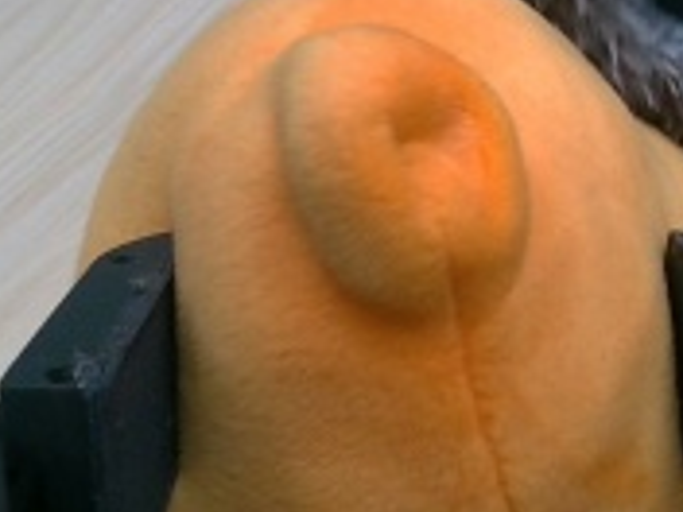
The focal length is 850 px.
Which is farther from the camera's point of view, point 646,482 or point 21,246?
point 21,246

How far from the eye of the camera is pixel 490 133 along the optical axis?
78 mm

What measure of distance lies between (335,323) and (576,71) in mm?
38

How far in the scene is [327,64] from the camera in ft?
0.254

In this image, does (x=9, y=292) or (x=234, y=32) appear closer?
(x=234, y=32)

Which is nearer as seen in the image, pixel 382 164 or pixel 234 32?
pixel 382 164

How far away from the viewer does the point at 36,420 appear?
67mm

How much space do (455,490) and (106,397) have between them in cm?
3.2

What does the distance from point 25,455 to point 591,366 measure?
0.051 meters

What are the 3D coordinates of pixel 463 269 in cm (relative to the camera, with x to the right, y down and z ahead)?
(1.1, 0.1, 7.6)

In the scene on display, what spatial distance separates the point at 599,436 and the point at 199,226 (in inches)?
1.73

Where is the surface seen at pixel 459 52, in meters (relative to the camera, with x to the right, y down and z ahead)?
(0.012, -0.021, 0.085)

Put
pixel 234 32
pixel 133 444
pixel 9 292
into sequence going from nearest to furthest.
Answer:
pixel 133 444 < pixel 234 32 < pixel 9 292

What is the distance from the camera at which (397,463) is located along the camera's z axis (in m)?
0.078

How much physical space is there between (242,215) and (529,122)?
3.0cm

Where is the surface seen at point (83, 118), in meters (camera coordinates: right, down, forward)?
(-0.090, -0.048, 0.295)

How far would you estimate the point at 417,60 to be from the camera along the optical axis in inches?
3.08

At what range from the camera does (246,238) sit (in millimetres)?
81

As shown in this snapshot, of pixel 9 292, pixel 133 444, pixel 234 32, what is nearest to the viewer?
pixel 133 444

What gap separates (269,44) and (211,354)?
1.33 inches

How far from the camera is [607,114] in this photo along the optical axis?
0.294 feet

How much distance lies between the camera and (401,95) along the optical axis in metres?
0.077

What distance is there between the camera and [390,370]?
0.078 metres
